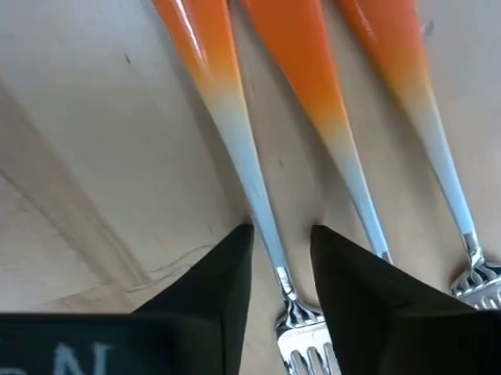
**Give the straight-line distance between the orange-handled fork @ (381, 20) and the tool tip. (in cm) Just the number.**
6.7

